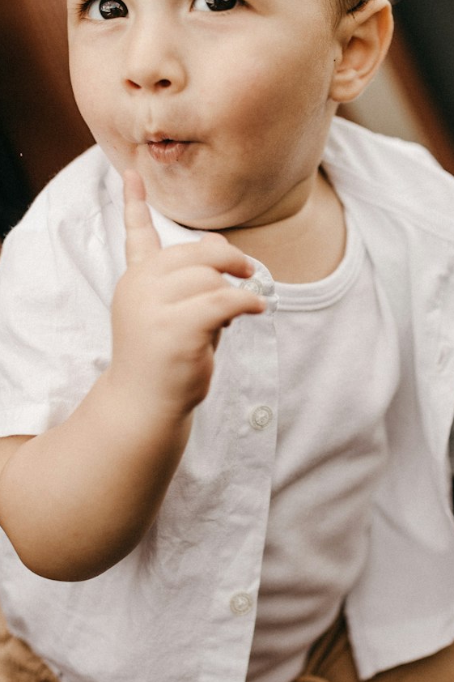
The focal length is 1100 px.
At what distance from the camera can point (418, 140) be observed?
157cm

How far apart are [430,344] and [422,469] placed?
0.11 metres

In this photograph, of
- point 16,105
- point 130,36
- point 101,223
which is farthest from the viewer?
point 16,105

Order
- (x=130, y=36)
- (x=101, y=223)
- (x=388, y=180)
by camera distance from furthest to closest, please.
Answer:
(x=388, y=180), (x=101, y=223), (x=130, y=36)

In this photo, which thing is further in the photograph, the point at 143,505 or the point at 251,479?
the point at 251,479

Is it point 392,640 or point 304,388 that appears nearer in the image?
point 304,388

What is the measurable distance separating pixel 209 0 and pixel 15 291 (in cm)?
20

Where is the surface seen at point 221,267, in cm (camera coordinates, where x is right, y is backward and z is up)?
(0, -54, 4)

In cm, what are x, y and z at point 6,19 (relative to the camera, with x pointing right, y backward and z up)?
(-23, -115, 34)

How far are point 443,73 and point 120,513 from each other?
1.30 m

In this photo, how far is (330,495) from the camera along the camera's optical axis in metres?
0.76

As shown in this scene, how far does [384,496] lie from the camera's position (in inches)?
33.5

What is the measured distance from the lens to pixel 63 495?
22.3 inches

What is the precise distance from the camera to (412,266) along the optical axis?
30.5 inches

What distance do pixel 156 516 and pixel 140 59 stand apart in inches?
10.2

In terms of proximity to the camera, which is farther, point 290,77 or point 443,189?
point 443,189

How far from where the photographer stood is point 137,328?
533mm

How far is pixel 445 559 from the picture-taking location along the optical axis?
851 mm

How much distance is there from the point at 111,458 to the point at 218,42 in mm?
219

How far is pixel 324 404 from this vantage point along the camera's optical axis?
72cm

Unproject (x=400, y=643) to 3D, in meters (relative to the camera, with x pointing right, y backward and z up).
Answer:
(0.13, -0.84, -0.23)

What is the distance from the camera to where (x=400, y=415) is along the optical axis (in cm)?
82

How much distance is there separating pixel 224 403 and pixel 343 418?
10cm
